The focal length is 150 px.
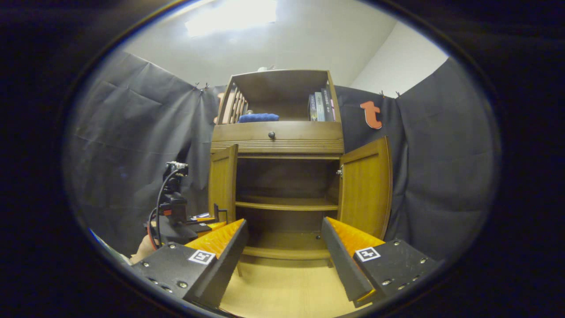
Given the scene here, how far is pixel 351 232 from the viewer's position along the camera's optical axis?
0.346 ft

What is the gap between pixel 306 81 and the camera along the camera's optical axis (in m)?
0.756

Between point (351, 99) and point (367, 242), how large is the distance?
123.1cm

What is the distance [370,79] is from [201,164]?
2.560 metres

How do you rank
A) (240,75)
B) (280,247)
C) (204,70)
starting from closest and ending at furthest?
(280,247), (240,75), (204,70)

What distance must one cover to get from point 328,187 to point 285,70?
31.72 inches

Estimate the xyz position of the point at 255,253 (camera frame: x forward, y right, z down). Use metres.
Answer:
(0.503, -0.121, 0.461)

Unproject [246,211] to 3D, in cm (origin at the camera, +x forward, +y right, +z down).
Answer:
(85.1, -23.7, 36.6)

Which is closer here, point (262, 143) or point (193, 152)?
point (262, 143)

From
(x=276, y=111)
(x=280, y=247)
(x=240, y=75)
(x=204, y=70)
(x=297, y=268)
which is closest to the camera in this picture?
(x=297, y=268)

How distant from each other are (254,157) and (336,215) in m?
0.427

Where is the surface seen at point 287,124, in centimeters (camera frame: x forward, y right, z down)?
(54.2, 1.7, -17.0)

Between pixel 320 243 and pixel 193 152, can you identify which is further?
pixel 193 152

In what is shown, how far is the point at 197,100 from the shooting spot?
3.032 ft

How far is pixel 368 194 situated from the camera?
29.4cm

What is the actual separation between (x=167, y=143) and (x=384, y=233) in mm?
1061

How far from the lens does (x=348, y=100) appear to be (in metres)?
0.973

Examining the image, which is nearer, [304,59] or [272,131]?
[272,131]

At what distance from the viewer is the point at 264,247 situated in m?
0.573

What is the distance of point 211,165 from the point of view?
0.513 metres

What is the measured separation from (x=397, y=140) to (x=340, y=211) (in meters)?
0.913

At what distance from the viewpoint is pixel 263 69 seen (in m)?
0.733

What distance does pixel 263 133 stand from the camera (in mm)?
540
